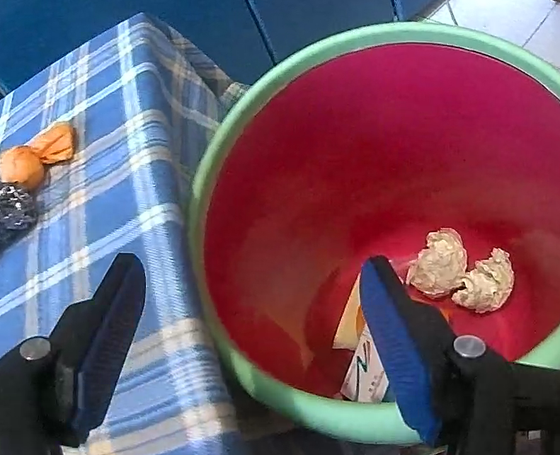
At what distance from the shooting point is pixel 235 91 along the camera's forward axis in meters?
0.460

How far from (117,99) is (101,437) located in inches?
9.33

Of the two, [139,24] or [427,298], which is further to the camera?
[427,298]

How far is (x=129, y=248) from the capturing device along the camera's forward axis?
20.8cm

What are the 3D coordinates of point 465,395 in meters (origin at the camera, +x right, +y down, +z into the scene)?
(0.035, 0.033, 0.073)

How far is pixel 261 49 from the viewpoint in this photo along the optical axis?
2.764ft

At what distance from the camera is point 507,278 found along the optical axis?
1.165 feet

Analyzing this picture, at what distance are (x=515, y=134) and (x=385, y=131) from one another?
10.2 centimetres

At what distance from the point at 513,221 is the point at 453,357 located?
0.978ft

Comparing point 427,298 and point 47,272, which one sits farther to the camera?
point 427,298

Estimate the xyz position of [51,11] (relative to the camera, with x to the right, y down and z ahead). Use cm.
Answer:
(-36.1, -32.7, 55.1)

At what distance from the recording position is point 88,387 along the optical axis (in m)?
0.075

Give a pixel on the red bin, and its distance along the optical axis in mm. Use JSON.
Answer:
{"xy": [401, 136], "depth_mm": 325}

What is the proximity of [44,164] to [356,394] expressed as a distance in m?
0.313

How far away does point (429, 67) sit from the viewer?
0.270m

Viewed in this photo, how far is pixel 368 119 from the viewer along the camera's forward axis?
1.030 ft

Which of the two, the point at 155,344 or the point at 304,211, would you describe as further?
the point at 304,211

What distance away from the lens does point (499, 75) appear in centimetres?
24.0

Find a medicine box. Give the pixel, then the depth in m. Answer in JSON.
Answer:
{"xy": [362, 373], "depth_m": 0.361}
